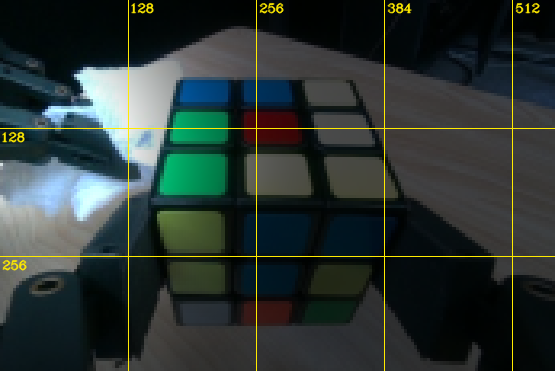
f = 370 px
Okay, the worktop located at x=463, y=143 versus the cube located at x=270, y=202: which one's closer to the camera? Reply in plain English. The cube, it seems.
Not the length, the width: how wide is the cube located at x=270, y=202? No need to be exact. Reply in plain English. 5 cm wide.
